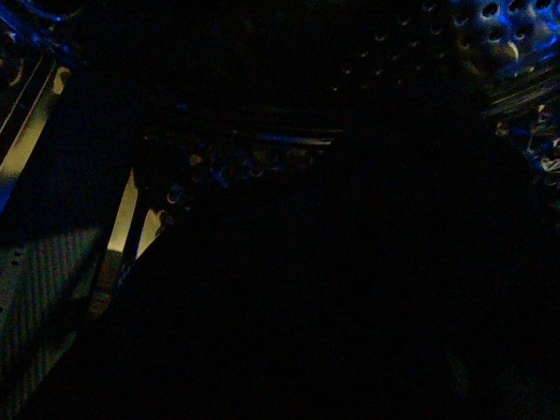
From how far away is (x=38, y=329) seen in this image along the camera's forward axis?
0.19m

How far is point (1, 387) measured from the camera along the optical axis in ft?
0.57

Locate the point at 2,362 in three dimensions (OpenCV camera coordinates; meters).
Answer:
(-0.116, 0.064, 0.178)

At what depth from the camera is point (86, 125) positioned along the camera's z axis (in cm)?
27.2

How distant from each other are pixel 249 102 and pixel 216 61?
4.6 cm

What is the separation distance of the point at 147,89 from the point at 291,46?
0.11 metres

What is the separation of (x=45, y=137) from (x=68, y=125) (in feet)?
0.05

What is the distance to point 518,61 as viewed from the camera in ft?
1.00

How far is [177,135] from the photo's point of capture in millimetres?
342

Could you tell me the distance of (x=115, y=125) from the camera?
285 mm

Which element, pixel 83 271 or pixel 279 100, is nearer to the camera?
pixel 83 271

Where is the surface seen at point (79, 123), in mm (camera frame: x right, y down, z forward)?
(-126, -54, 272)

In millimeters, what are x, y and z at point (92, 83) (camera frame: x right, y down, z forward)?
(-129, -88, 298)

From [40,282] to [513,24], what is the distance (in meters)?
0.33

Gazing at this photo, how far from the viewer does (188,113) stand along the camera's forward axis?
34.7 cm

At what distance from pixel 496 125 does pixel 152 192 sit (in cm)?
26.3

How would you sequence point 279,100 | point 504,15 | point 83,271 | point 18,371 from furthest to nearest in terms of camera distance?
point 279,100 > point 504,15 > point 83,271 > point 18,371

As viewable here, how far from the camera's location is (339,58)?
316 mm

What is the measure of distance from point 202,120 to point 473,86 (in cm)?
21.3

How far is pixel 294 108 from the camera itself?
352mm

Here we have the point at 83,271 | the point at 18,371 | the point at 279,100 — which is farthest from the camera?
the point at 279,100

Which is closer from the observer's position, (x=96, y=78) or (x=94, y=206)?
(x=94, y=206)

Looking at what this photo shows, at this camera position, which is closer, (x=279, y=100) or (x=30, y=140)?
(x=30, y=140)
